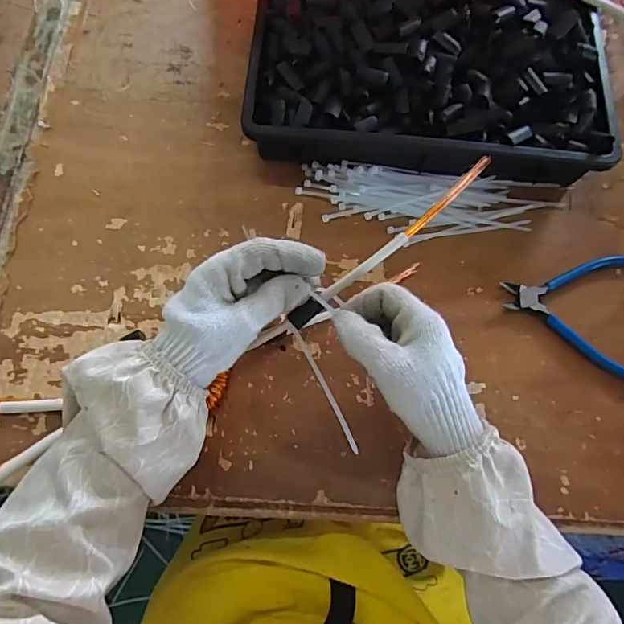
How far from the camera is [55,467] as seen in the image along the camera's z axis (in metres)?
0.320

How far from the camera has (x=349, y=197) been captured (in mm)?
496

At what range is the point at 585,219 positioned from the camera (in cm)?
51.3

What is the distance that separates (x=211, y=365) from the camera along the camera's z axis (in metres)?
0.339

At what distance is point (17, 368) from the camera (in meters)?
0.427

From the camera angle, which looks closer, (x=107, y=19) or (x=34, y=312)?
(x=34, y=312)

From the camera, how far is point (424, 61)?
18.73 inches

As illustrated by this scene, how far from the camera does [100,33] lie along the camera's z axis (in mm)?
552

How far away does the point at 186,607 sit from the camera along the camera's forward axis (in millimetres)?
463

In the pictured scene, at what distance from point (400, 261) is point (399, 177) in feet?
0.304

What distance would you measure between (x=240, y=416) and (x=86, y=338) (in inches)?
6.32

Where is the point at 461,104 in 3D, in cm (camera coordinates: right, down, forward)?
(14.8, -20.7, 47.4)

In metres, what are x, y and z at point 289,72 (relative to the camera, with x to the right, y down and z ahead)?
(-0.023, -0.240, 0.474)

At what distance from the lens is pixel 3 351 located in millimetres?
430

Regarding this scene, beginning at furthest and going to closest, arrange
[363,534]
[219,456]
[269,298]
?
[363,534], [219,456], [269,298]

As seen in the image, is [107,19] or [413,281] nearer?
[413,281]

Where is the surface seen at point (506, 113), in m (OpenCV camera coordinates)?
(0.193, -0.198, 0.476)

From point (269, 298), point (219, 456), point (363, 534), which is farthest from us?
point (363, 534)

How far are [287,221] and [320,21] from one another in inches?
8.27

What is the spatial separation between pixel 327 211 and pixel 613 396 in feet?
1.060

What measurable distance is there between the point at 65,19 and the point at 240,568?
63.8 centimetres

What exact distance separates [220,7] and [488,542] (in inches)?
24.66
